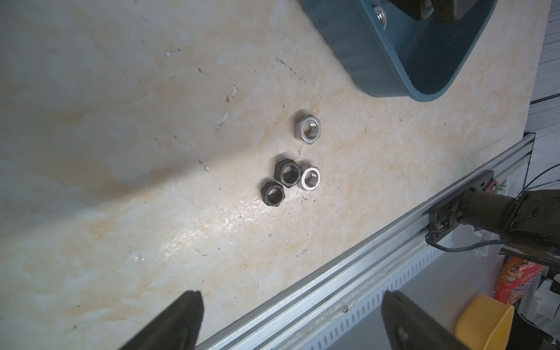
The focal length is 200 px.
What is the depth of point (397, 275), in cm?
34.3
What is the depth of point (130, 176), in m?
0.14
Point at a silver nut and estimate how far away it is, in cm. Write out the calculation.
Pixel: (307, 127)
Opposite edges: (295, 122), (320, 134)
Apparent size = √((320 - 295)² + (134 - 122)²) = 28 px
Real size ≈ 2.8 cm
Depth = focal length · real size / apparent size = 200 · 2.8 / 28 = 20.0 cm
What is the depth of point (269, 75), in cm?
17.1
